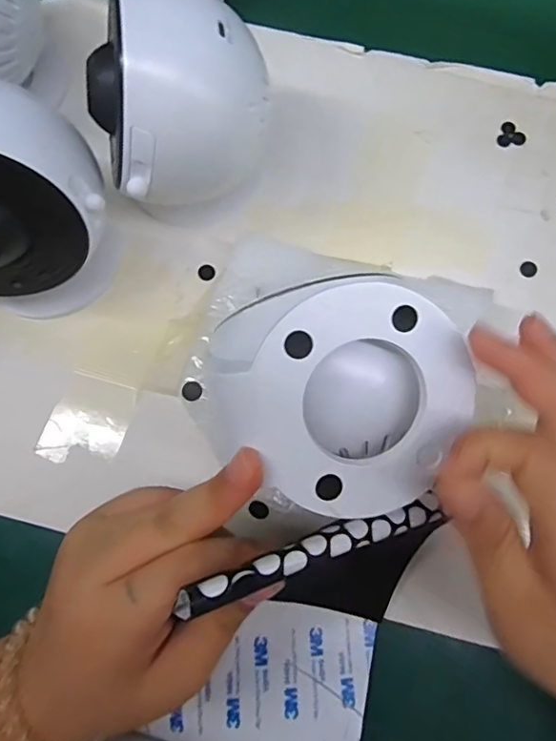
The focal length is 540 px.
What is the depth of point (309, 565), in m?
0.199
